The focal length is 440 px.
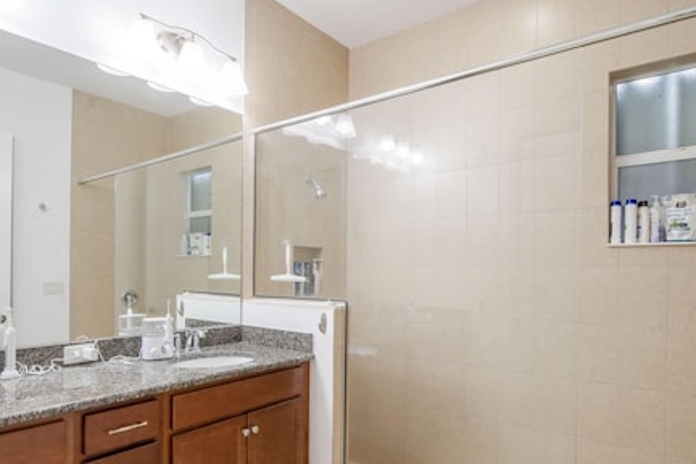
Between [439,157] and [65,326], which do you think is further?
[439,157]

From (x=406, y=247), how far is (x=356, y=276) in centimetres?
30

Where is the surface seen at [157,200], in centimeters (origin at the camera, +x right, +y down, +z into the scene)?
(-95, -15, 216)

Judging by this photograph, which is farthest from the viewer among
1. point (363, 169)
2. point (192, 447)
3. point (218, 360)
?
point (363, 169)

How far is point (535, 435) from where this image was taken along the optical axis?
6.62 ft

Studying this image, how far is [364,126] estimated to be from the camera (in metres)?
2.46

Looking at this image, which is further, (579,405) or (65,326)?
(579,405)

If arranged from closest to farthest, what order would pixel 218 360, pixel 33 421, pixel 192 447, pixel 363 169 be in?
pixel 33 421
pixel 192 447
pixel 218 360
pixel 363 169

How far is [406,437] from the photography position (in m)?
2.31

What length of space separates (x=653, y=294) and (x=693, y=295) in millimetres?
137

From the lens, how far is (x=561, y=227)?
6.61ft

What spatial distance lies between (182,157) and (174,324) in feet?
2.84

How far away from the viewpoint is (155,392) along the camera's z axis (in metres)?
1.45

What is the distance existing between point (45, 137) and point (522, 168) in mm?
2070

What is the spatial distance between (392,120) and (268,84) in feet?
2.65

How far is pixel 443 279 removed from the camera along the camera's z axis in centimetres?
225

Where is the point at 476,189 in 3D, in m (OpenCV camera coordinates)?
(0.63, -0.20, 2.24)

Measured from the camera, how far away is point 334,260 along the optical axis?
2414mm

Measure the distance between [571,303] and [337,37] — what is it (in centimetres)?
228

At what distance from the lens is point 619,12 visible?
89.0 inches

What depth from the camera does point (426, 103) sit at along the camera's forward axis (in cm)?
236

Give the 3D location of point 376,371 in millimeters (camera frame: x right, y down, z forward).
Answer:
(142, 730, 2253)
